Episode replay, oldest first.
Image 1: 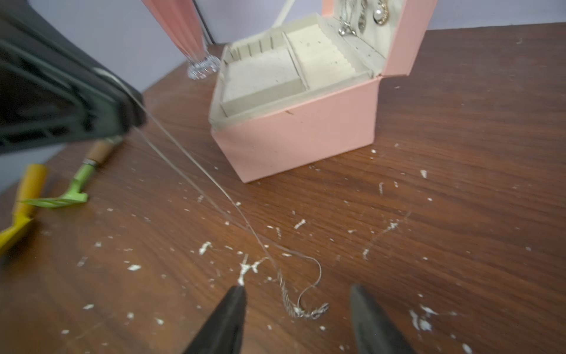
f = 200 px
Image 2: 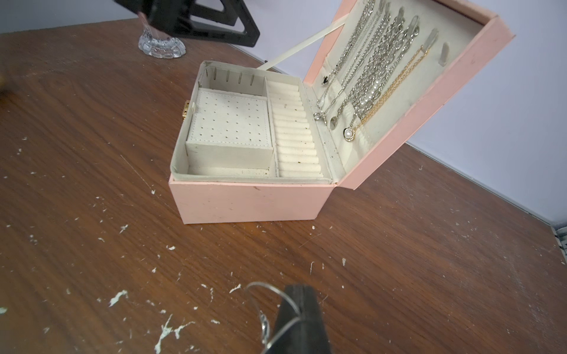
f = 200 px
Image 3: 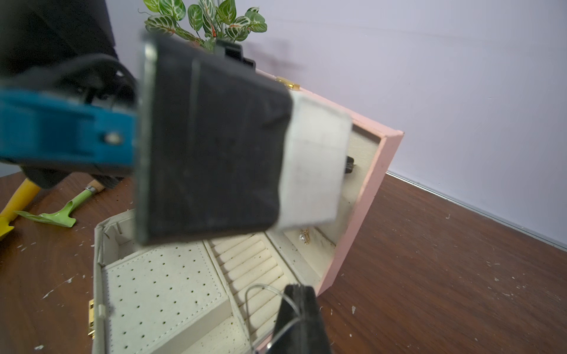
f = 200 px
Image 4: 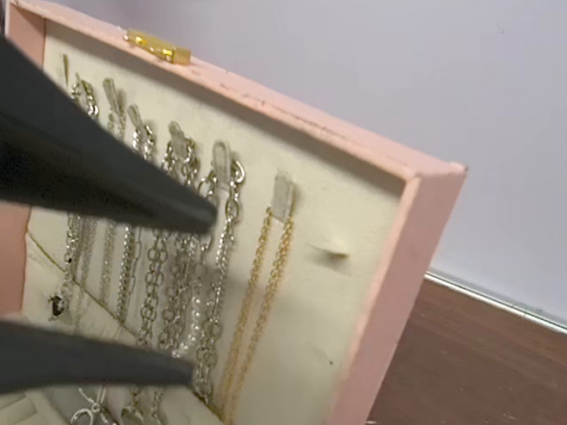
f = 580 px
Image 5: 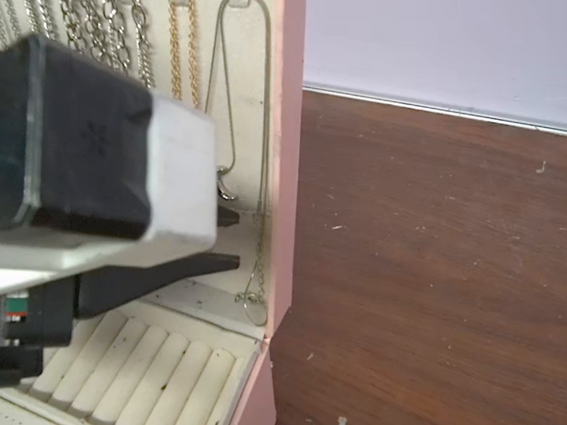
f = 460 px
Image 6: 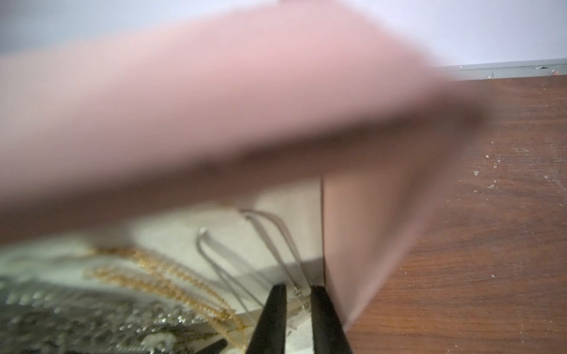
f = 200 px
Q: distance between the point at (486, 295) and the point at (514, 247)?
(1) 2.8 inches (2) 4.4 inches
(1) 2.8 inches
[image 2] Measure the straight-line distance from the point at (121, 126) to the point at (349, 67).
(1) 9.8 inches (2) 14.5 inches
(2) 14.5 inches
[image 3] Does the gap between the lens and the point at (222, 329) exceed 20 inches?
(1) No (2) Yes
(1) No
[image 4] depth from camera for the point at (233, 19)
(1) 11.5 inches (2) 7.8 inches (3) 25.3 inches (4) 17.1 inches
(3) 25.3 inches
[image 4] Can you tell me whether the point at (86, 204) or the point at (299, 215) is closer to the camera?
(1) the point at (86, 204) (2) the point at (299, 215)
(1) the point at (86, 204)
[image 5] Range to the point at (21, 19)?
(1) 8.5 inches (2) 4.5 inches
(1) 8.5 inches
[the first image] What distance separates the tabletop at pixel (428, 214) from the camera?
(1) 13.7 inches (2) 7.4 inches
(2) 7.4 inches
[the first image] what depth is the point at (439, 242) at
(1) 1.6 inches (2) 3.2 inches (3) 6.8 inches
(3) 6.8 inches
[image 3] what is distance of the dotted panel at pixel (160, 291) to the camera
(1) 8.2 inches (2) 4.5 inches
(1) 8.2 inches
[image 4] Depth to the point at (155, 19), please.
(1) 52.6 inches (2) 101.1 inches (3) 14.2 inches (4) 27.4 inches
(4) 27.4 inches
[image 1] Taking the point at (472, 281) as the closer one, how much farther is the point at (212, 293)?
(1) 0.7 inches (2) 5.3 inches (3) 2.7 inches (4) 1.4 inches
(4) 1.4 inches
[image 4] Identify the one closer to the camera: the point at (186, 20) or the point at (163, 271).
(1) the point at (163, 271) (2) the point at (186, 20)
(1) the point at (163, 271)
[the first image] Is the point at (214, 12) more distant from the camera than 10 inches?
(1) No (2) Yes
(2) Yes
